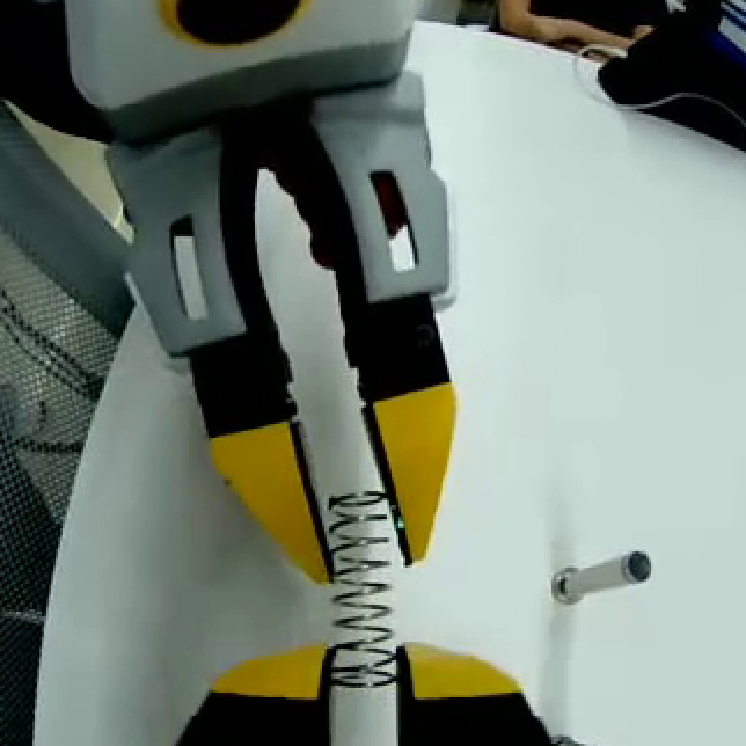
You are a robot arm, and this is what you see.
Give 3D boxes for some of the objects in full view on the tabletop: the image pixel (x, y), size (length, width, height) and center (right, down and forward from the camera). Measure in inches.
1. silver metal cylinder: [573, 584]; [0.5, 0.5, 2.3]; [3.4, 3.1, 6.4] in

